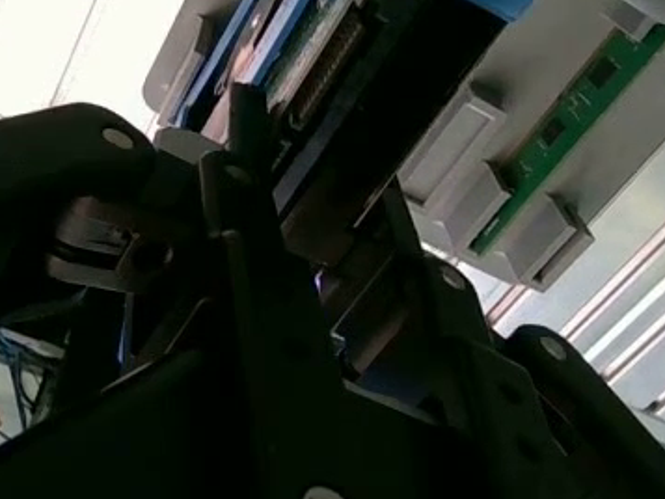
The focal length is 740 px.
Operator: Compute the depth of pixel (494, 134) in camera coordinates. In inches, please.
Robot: 12.7 in from the camera.
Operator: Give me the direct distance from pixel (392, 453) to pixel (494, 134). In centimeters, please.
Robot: That's roughly 25.4 cm.
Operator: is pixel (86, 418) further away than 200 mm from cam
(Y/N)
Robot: N
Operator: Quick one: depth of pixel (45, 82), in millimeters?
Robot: 303 mm, roughly.
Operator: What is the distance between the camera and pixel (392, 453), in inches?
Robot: Pixel (392, 453) sits about 3.4 in away.
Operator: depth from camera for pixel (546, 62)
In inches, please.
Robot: 12.0 in or so.
